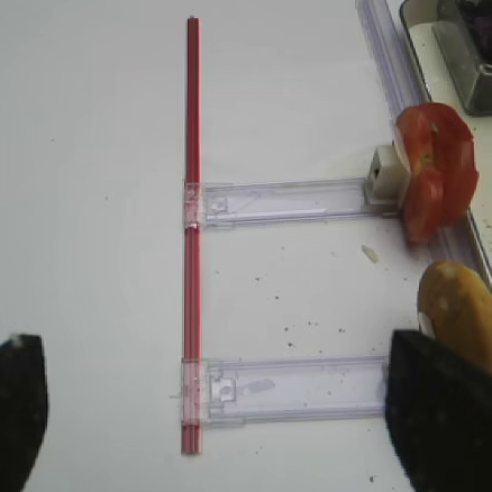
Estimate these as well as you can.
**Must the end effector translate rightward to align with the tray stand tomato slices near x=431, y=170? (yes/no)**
yes

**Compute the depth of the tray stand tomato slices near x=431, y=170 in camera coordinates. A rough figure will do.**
13 inches

